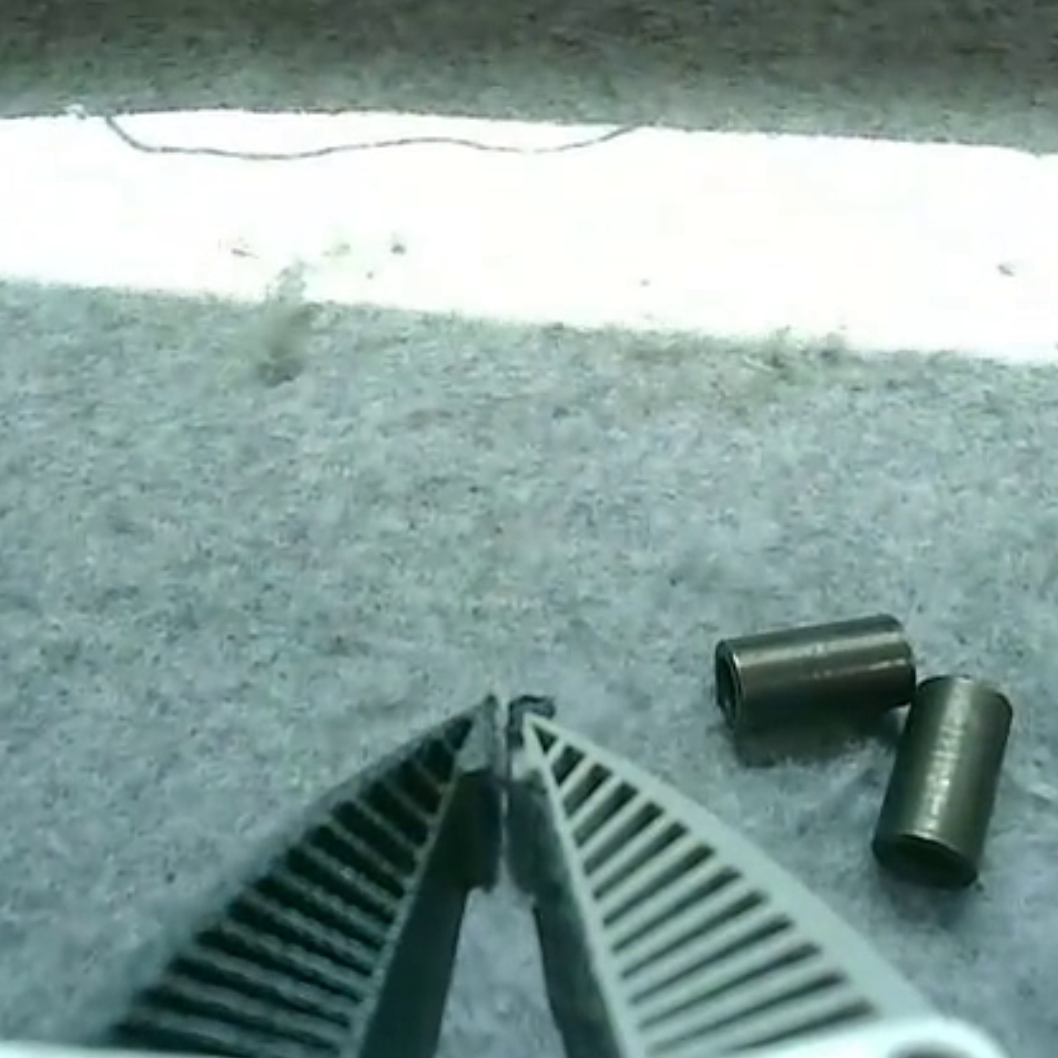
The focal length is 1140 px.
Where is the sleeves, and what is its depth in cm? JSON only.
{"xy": [813, 671], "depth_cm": 21.1}
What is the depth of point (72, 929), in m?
0.194
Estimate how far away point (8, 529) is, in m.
0.243
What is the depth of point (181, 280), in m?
0.291
